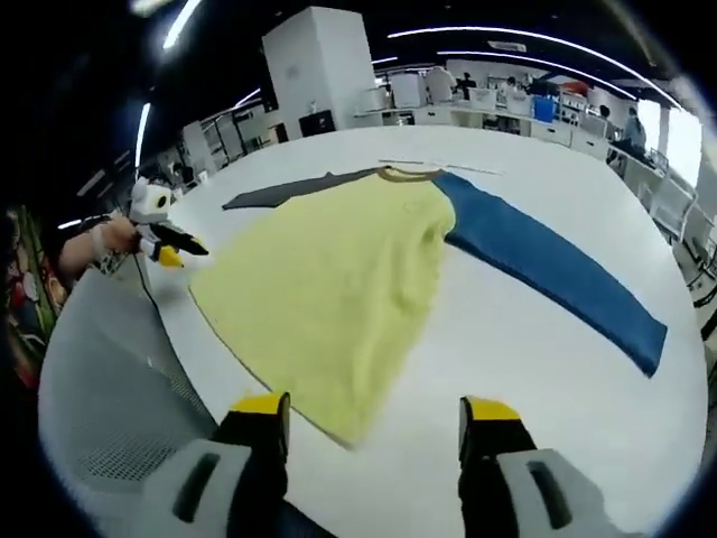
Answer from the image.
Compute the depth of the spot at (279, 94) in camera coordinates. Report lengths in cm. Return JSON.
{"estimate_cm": 228.0}
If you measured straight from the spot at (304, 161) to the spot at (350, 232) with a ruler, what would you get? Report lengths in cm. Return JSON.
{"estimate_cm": 57.4}
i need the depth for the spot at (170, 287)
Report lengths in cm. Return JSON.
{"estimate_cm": 32.8}
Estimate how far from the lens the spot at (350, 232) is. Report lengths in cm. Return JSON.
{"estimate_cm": 30.9}
